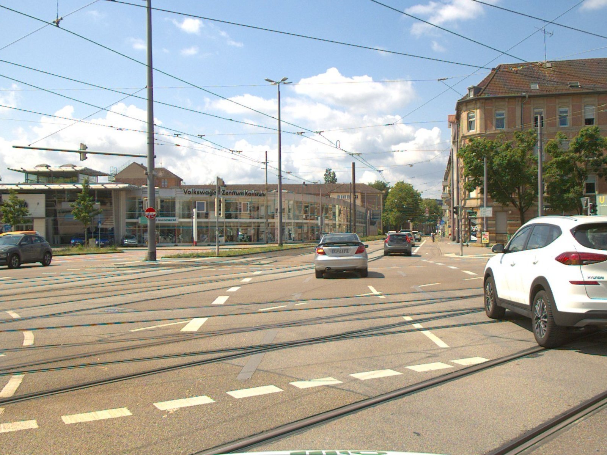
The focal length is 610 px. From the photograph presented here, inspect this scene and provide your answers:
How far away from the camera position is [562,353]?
23.6ft

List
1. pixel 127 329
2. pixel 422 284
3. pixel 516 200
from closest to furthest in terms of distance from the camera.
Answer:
pixel 127 329
pixel 422 284
pixel 516 200

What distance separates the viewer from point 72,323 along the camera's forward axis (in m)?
10.1

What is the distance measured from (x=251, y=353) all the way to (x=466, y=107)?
66.3 meters

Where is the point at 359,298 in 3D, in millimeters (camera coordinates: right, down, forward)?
(1225, 1474, 13421)

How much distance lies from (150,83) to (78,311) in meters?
22.9

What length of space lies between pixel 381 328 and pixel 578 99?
2555 inches

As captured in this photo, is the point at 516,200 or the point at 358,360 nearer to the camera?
the point at 358,360

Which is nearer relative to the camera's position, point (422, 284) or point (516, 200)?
point (422, 284)

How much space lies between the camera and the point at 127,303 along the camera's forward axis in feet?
42.6

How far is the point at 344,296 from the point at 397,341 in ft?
19.6

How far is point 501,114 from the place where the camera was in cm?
7213

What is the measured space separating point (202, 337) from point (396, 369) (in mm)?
3213

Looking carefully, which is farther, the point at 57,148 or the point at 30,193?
the point at 30,193

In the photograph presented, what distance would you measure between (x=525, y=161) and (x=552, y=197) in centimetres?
754

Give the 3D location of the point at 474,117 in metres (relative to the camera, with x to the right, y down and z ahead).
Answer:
(19.17, -11.77, 68.40)

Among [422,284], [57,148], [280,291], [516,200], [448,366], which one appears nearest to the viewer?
[448,366]

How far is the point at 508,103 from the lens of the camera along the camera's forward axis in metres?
67.1

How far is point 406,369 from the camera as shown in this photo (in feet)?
21.3

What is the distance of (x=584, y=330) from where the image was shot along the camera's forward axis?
7.48 metres

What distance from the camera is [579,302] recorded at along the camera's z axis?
7028 mm

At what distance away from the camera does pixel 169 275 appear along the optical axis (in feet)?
72.2

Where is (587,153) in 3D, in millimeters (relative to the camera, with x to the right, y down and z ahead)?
(29543, -7343, 63543)
